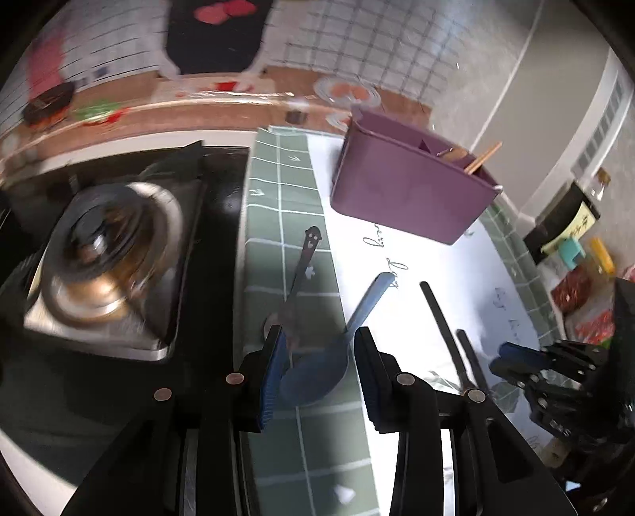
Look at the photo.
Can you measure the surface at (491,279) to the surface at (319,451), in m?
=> The 3D distance between the surface at (491,279) and the surface at (319,451) comes to 0.310 m.
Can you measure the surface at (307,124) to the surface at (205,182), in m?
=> The 3D distance between the surface at (307,124) and the surface at (205,182) comes to 0.216 m.
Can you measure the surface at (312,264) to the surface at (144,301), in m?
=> The 3D distance between the surface at (312,264) and the surface at (144,301) comes to 0.150 m.
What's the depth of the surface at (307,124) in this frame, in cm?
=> Looking through the camera, the surface at (307,124) is about 36.3 cm away.
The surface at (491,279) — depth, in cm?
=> In camera coordinates, the surface at (491,279) has a depth of 28.5 cm.
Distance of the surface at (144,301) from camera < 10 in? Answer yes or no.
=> yes
